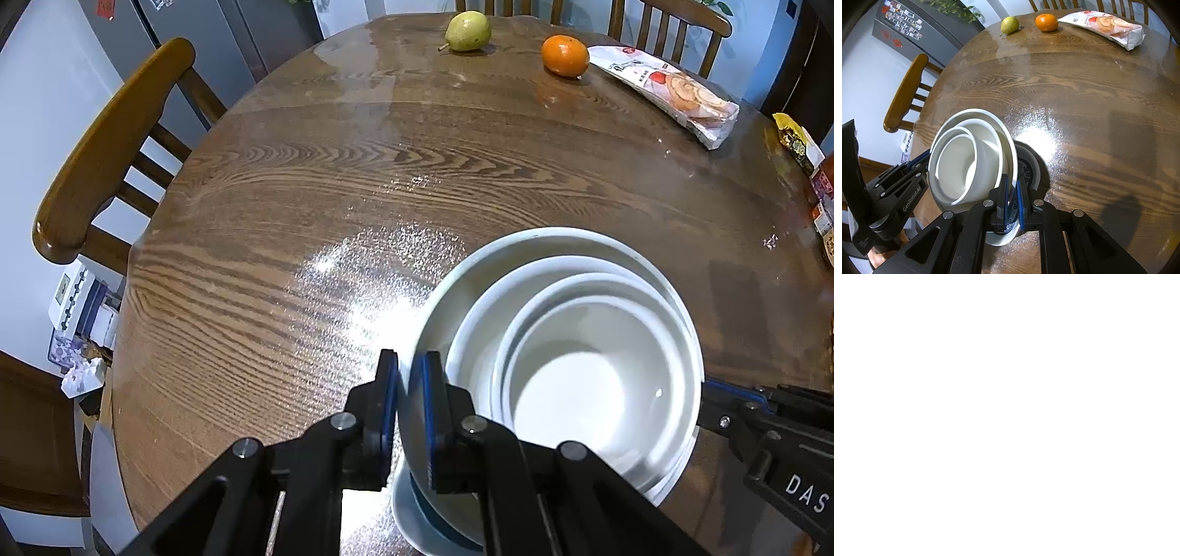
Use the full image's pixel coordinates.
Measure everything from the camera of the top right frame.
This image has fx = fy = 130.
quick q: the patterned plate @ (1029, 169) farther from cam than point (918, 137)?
No.
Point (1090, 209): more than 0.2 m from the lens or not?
No.
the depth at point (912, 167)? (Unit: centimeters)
Approx. 13.4 cm.
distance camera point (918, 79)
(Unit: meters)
Approx. 0.456 m.
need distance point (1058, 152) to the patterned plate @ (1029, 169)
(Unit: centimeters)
Approx. 4.4 cm.
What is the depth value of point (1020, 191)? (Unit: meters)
Approx. 0.092 m.
